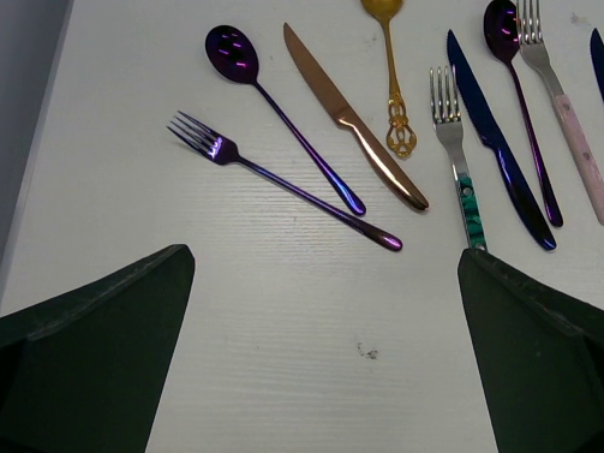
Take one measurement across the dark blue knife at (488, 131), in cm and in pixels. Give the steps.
Actual size ~ 19.8 cm
Endpoints: (446, 45), (547, 249)
Apparent size = sqrt((547 - 446)**2 + (249 - 45)**2) = 228 px
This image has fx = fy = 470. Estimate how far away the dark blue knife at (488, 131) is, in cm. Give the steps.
Distance = focal length * actual size / apparent size = 470 * 19.8 / 228 = 40.8 cm
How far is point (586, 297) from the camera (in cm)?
35.7
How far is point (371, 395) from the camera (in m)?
0.338
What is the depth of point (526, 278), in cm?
11.2
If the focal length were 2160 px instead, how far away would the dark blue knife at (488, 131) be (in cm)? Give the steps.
Distance = focal length * actual size / apparent size = 2160 * 19.8 / 228 = 187.6 cm
